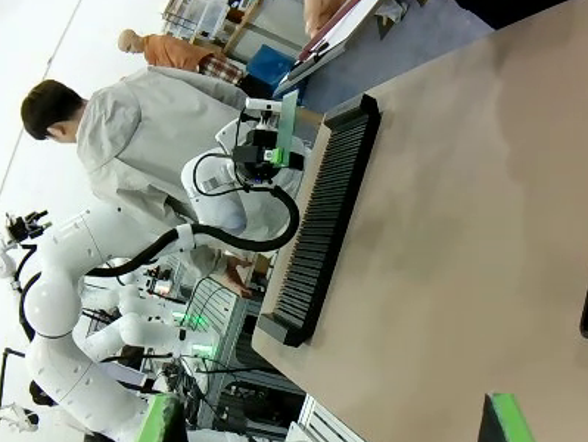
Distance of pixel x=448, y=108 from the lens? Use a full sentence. Measured from the camera, pixel x=448, y=108 is 76.0 centimeters away.
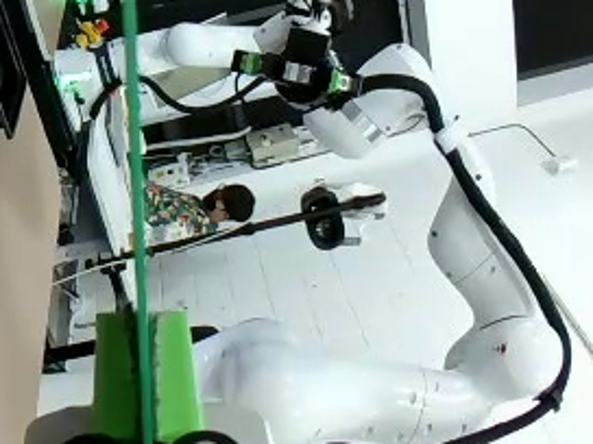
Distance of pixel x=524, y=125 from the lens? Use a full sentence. Measured from the camera, pixel x=524, y=125 is 520.0 centimeters away.
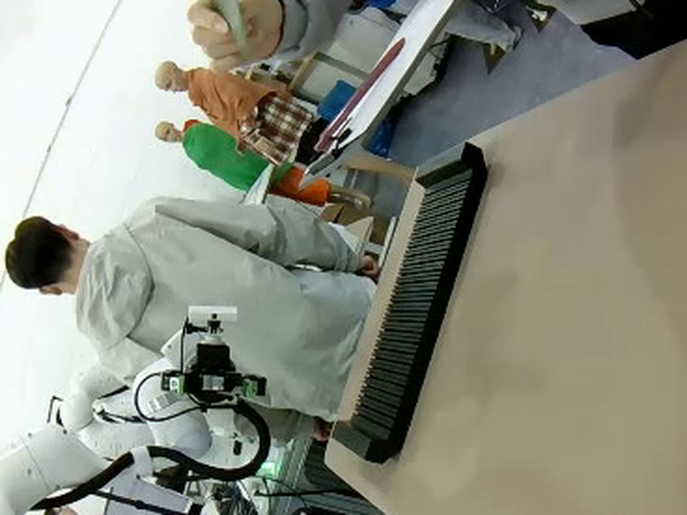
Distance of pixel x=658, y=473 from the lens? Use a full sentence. Measured from the camera, pixel x=658, y=473 is 45.3 centimeters away.
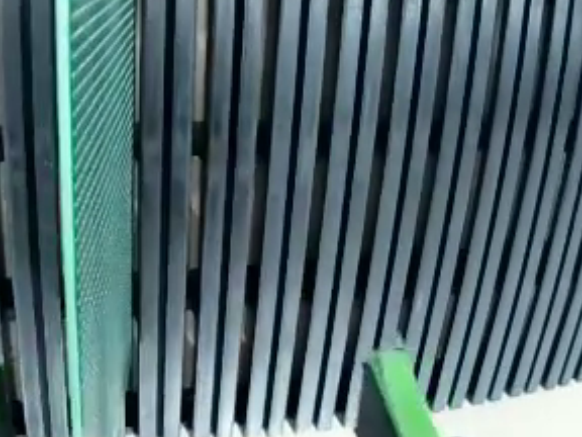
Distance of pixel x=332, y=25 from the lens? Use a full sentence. Measured from the camera, pixel x=332, y=25 is 16.9 centimeters away.
